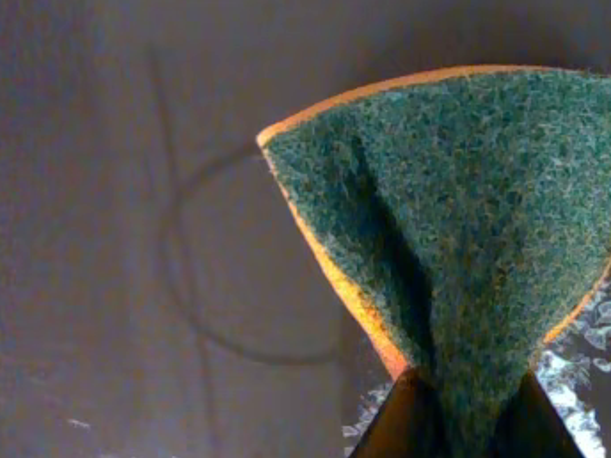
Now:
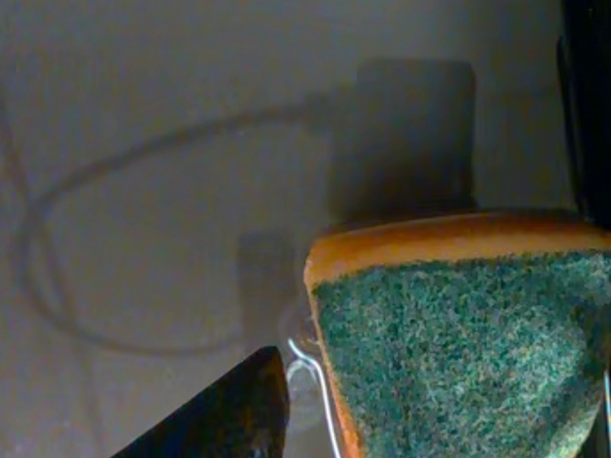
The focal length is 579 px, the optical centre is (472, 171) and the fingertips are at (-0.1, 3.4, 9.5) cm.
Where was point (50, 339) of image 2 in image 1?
[184, 324]
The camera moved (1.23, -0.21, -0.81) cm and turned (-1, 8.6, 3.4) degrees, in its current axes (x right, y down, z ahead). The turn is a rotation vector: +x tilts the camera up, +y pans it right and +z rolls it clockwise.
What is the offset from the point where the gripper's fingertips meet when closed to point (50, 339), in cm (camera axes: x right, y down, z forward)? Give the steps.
Match in image 1: (184, 324)
Lens distortion: small, but there's too little parallax to triangulate reliably
Depth by eye ≈ 11.0 cm
Right of the camera = (x − centre x) × depth / focal length = (50 − 472) × 11.0 / 579 = -8.0 cm
Down from the camera = (y − centre y) × depth / focal length = (339 − 171) × 11.0 / 579 = 3.2 cm
Offset = (right, down, depth) − fingertips = (-8.0, 3.2, 11.0) − (-0.1, 3.4, 9.5) = (-7.9, -0.2, 1.5) cm
Is that point where the fingertips would close? no
